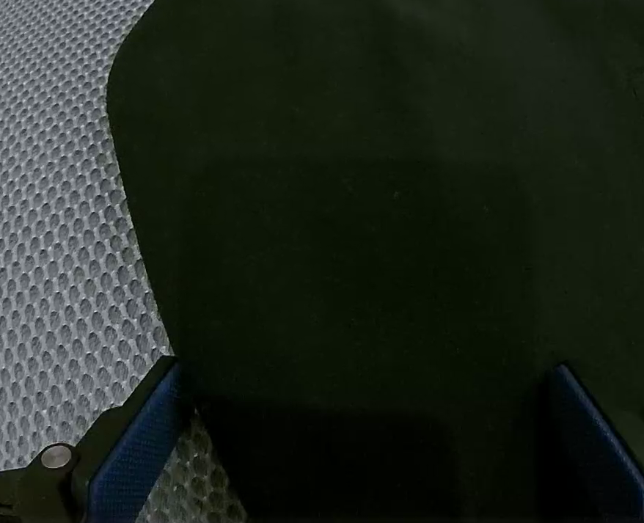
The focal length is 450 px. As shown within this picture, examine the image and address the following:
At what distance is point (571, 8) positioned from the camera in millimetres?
178

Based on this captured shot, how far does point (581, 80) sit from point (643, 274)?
9.0 centimetres

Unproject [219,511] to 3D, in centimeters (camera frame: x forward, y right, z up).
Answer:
(11.1, -3.0, -7.0)

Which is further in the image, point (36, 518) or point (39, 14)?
point (39, 14)

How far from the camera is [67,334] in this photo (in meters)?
0.13

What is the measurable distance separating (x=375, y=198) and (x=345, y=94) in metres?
0.04

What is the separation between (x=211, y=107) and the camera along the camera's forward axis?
0.15m

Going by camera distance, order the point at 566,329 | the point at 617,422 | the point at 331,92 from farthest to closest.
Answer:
the point at 331,92
the point at 566,329
the point at 617,422

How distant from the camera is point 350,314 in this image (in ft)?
0.41

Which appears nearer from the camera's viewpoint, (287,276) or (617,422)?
(617,422)

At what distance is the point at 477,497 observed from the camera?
0.11 metres

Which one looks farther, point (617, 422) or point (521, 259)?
point (521, 259)

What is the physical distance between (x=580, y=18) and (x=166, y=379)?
9.23 inches

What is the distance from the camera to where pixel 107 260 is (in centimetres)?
13.5

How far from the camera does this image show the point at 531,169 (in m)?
0.14

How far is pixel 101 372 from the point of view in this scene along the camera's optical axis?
124 mm

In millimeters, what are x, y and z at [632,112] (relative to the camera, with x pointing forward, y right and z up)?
(156, 135, 64)

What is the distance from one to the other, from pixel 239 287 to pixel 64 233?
0.222ft

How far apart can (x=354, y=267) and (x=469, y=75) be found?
93 mm

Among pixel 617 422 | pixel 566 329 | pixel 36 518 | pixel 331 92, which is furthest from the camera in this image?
pixel 331 92

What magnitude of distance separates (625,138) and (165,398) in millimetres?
189

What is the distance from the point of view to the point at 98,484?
0.07 metres

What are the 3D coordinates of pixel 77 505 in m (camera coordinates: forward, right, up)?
(0.063, -0.044, -0.043)
